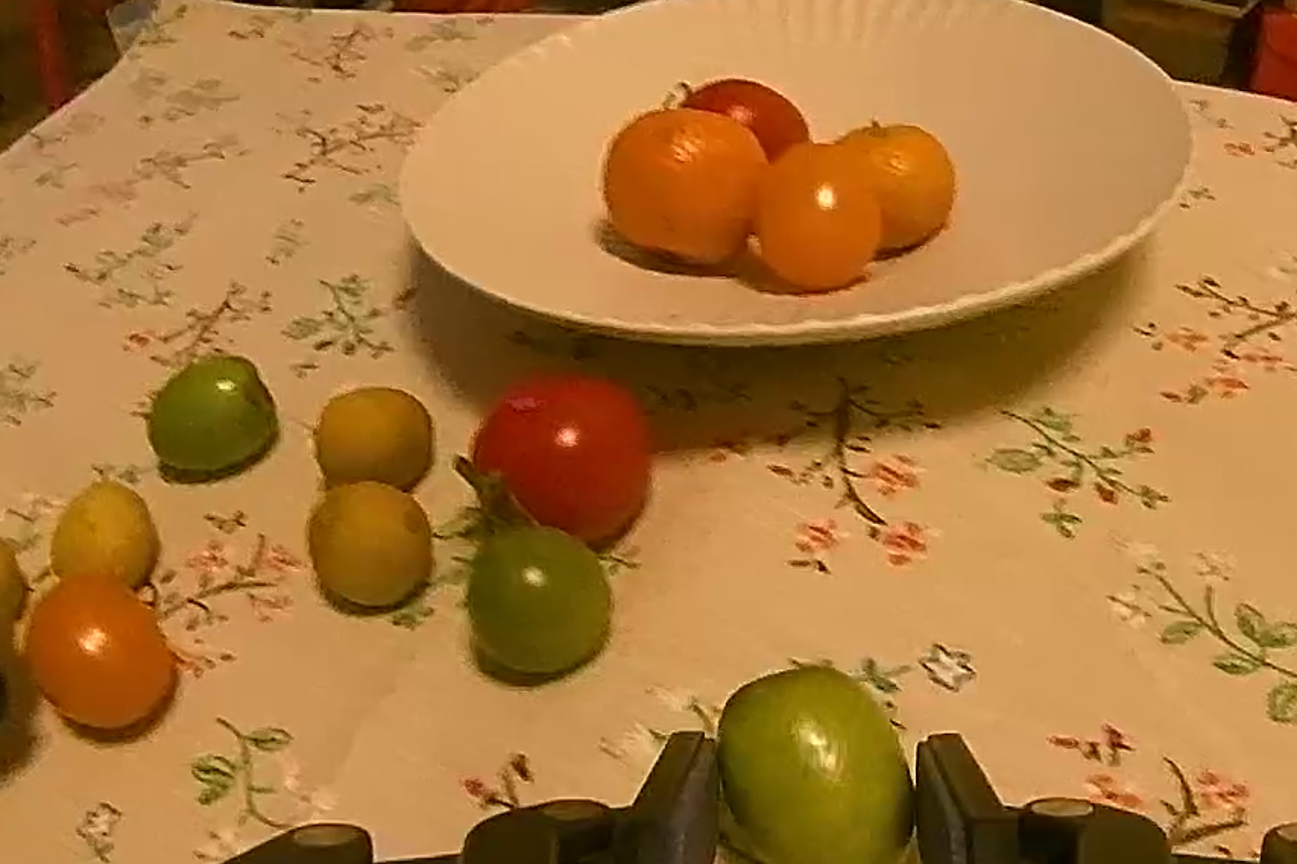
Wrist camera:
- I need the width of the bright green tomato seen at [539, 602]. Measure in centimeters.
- ~2.7 centimeters
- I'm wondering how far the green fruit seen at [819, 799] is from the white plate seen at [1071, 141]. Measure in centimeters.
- ~22.6 centimeters
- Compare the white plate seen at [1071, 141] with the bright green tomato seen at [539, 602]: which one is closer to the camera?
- The bright green tomato
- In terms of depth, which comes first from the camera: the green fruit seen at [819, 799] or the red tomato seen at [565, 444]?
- The green fruit
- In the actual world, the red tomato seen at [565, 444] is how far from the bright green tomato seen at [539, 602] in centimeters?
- ~3.5 centimeters
